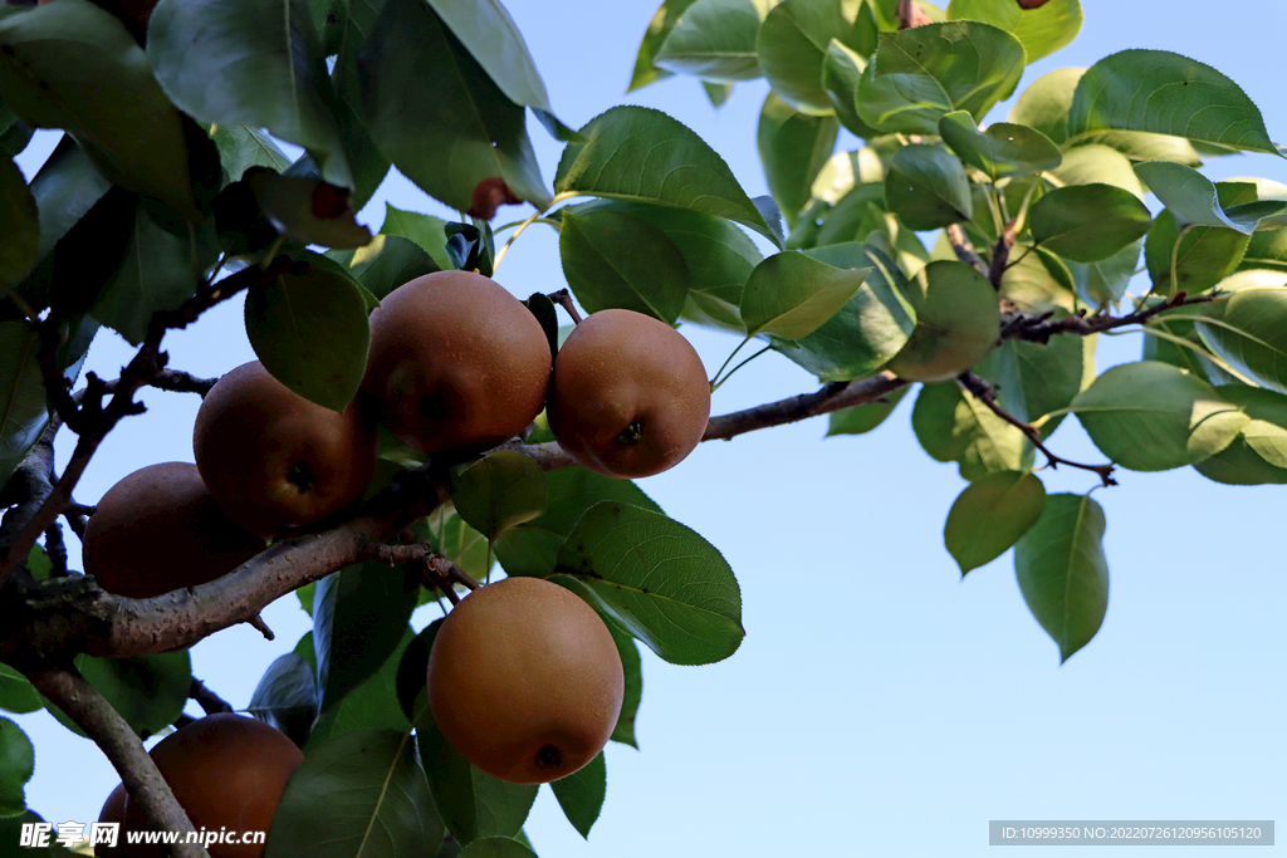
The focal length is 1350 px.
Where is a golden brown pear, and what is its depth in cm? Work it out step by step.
Position in the image: (525, 681)
Endpoints: (489, 586), (561, 775)
Span in the image = sqrt((561 - 489)^2 + (775 - 586)^2) = 202 px
Real span ≈ 7.3 cm
Distance from the camera = focal length * real span / span in the image = 1350 * 7.3 / 202 = 48.8 cm
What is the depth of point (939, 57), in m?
0.75
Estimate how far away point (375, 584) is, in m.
0.60
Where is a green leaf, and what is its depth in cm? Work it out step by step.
Position in the image: (665, 163)
Endpoints: (571, 143), (776, 238)
Span in the image = sqrt((776 - 571)^2 + (238 - 143)^2) = 226 px
Real span ≈ 9.6 cm
Distance from the camera = focal length * real span / span in the image = 1350 * 9.6 / 226 = 57.3 cm
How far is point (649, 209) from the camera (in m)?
0.59
